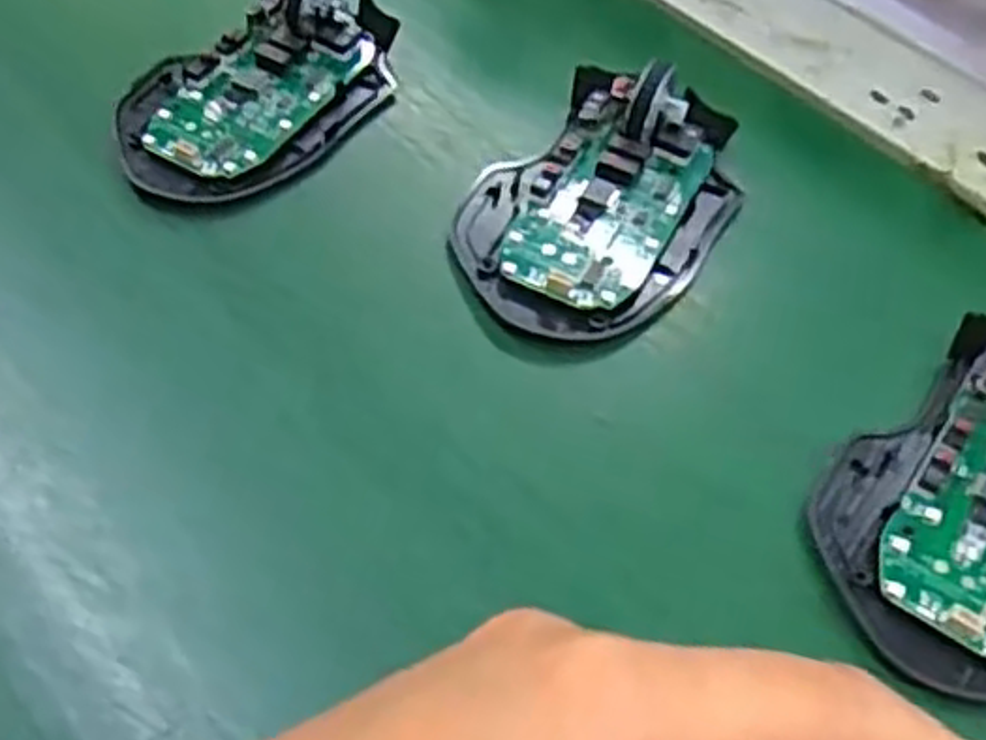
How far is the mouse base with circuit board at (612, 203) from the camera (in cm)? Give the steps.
Opposite edges: (703, 101), (499, 323)
Actual size ≈ 9.5 cm
Apparent size = √((703 - 499)² + (323 - 101)²) = 301 px
Focal length ≈ 1070 px
Distance = focal length · actual size / apparent size = 1070 · 9.5 / 301 = 33.8 cm
